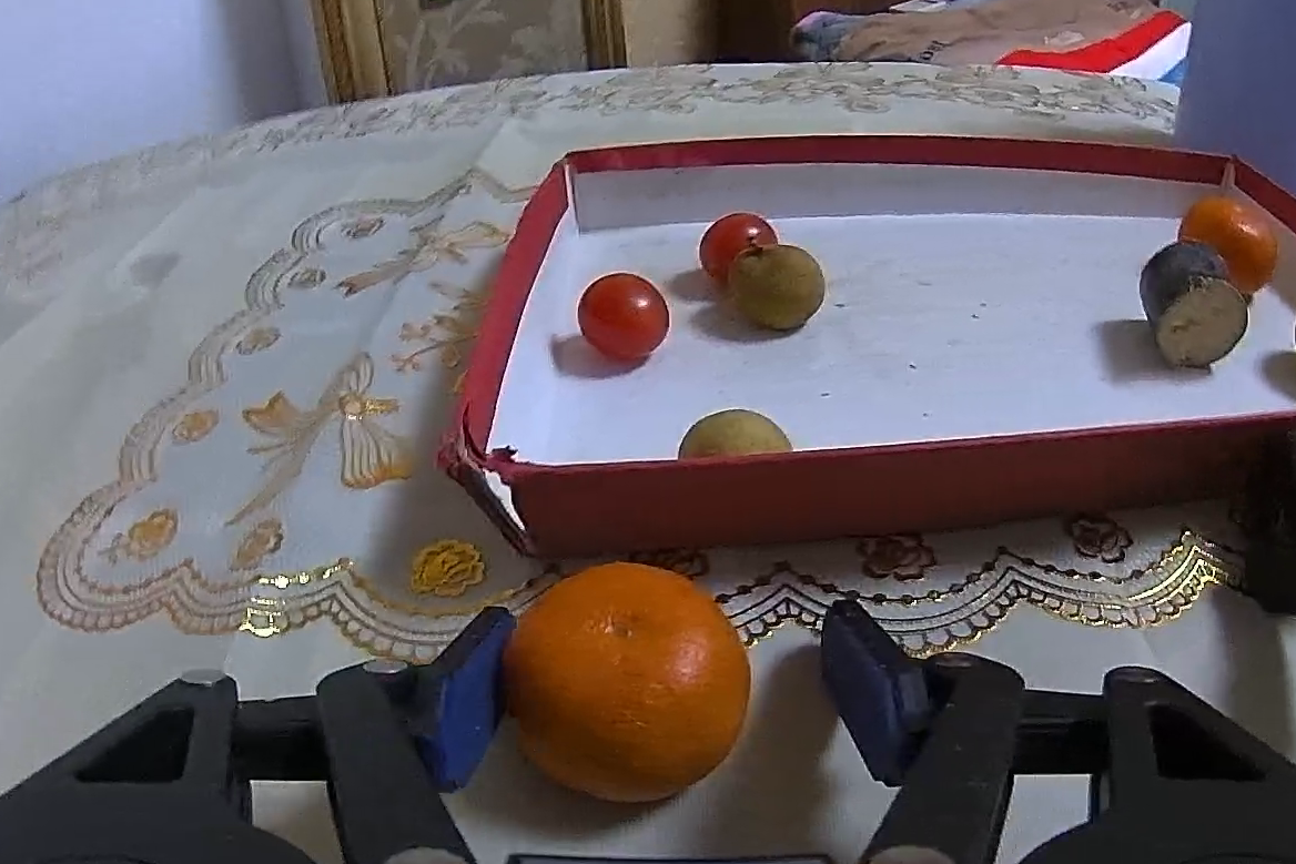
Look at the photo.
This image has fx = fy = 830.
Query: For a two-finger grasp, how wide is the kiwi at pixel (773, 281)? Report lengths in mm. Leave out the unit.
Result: 31
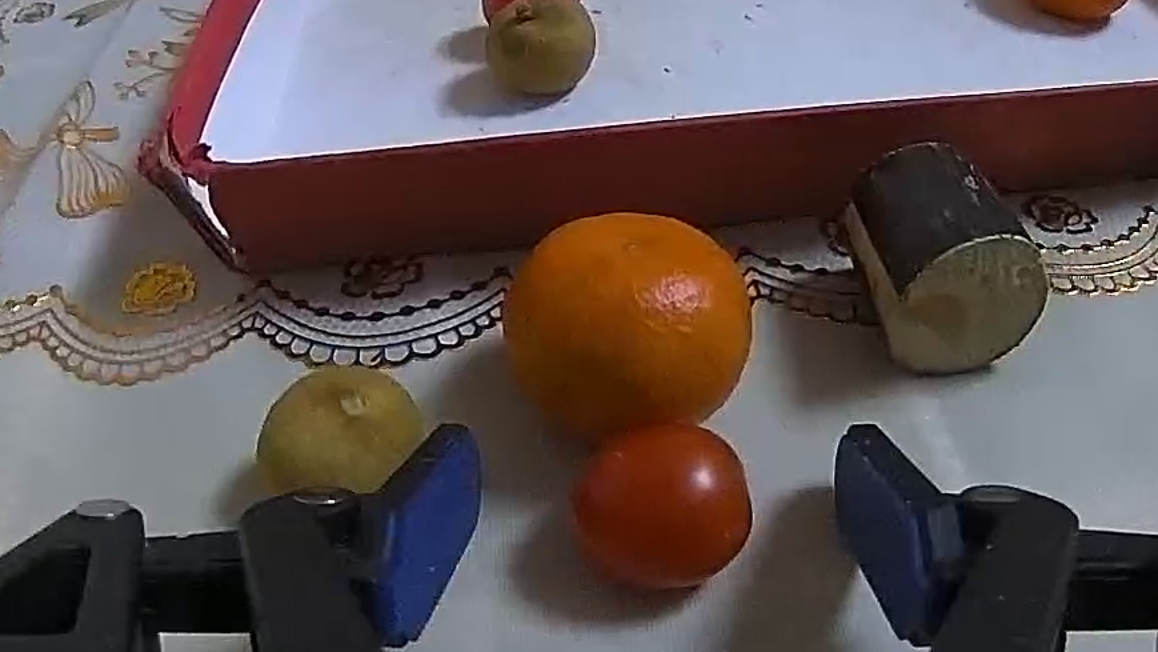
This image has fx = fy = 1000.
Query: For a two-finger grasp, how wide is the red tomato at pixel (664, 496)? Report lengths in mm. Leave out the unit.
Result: 27
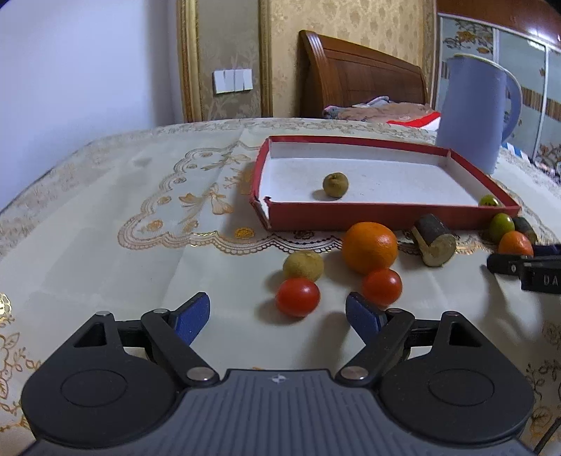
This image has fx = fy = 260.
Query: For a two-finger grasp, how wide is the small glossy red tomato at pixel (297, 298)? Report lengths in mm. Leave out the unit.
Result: 26
